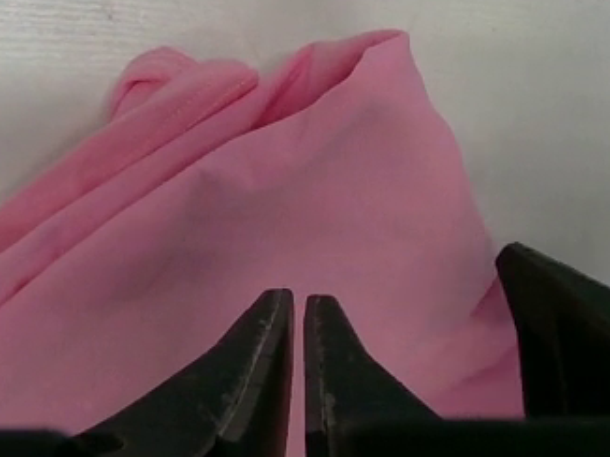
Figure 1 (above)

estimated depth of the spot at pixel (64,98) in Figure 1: 0.246 metres
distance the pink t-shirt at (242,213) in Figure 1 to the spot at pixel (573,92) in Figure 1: 0.166 metres
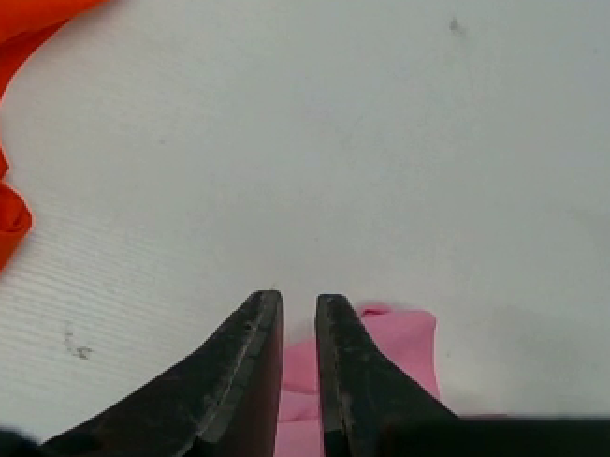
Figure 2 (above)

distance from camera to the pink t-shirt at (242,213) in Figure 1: 0.247 metres
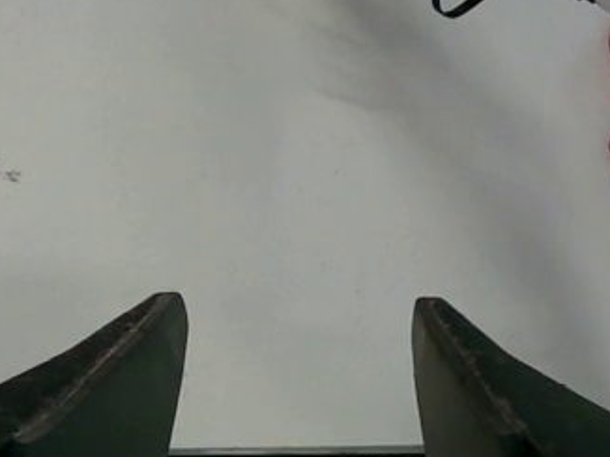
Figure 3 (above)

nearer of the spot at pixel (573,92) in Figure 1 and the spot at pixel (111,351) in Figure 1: The spot at pixel (111,351) in Figure 1
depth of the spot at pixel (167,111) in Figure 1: 0.246 metres
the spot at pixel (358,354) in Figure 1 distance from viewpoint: 0.108 metres
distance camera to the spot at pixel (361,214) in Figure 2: 0.484 metres
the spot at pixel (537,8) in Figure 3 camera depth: 0.803 metres
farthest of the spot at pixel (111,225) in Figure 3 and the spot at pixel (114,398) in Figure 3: The spot at pixel (111,225) in Figure 3
